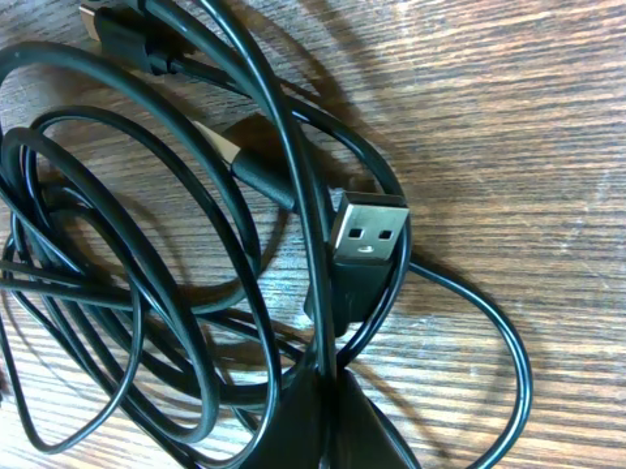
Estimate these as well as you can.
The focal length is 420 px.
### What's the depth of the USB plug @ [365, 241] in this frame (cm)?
The depth is 8.7cm.

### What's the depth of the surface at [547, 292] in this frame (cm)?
It's roughly 8.6cm from the lens.

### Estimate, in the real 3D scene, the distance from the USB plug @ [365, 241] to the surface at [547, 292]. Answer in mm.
Estimated: 40mm.

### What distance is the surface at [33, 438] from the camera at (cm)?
Close to 22.4cm.

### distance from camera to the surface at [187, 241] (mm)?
125mm, roughly.

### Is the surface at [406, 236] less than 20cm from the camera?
Yes.

